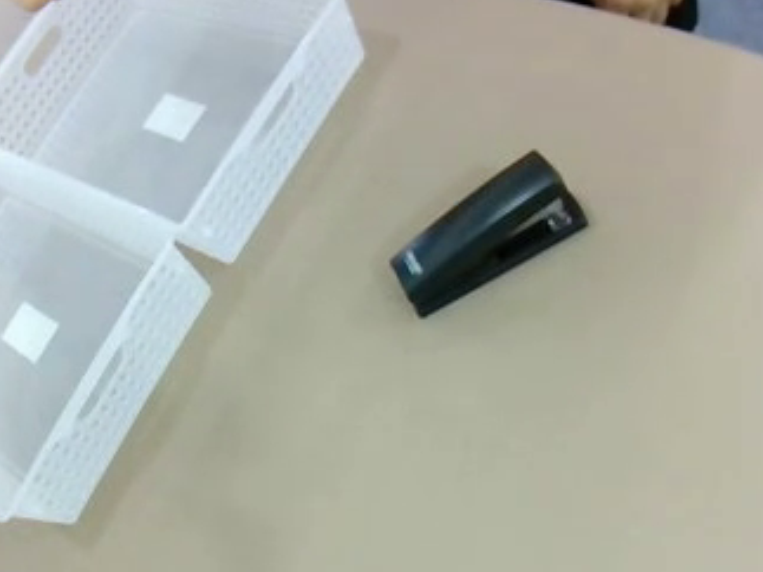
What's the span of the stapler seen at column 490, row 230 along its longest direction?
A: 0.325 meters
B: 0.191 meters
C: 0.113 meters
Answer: C
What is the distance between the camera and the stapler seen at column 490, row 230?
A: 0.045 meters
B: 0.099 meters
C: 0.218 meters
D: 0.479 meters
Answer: D
